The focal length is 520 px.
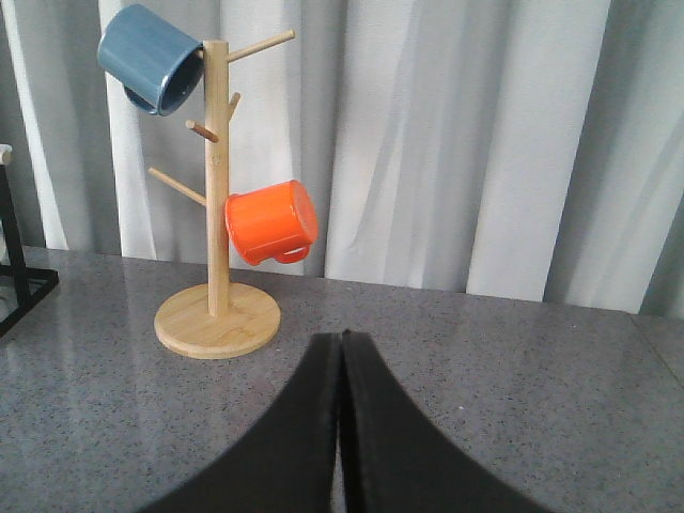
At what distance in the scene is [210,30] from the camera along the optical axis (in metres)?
0.611

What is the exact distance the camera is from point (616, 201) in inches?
23.91

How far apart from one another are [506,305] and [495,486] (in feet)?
2.066

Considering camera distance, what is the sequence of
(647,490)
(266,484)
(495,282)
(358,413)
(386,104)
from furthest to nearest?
(495,282) > (386,104) > (647,490) > (358,413) > (266,484)

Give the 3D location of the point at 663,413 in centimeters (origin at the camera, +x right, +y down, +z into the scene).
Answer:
(30.8, 16.0, 50.4)

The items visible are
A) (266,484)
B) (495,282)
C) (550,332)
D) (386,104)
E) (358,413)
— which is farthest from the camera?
(495,282)

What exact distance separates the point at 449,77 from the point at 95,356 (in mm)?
459

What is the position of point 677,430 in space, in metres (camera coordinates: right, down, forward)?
(0.309, 0.170, 0.485)

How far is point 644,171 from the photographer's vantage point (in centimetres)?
58.0

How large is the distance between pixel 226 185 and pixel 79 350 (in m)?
0.216

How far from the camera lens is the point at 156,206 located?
2.173ft

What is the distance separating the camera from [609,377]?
0.547 m

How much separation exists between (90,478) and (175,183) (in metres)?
0.264

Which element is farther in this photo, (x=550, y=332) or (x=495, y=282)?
(x=495, y=282)

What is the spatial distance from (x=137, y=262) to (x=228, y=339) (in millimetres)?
220

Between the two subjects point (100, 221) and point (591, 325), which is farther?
point (100, 221)

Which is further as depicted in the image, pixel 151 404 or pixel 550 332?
pixel 550 332

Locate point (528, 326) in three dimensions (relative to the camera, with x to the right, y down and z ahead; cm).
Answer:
(22.2, 9.6, 61.9)

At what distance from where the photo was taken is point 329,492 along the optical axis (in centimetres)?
6.2

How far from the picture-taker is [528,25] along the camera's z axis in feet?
1.737

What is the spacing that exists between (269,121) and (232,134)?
5.2cm

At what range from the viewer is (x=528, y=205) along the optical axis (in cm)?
61.1

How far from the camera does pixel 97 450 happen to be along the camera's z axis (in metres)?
0.414
